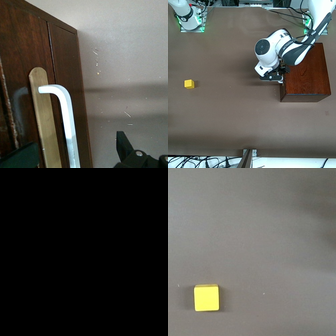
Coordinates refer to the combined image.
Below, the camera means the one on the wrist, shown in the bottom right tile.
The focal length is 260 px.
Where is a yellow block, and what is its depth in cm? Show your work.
Position in the image: (205, 298)
Edges: (206, 284), (206, 310)
Span in pixels = 310 - 284 = 26 px
True span ~ 5.4 cm
Depth = focal length * true span / span in pixels = 260 * 5.4 / 26 = 54.0 cm
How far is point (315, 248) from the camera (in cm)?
56.9
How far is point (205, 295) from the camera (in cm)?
53.1
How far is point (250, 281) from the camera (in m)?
0.577
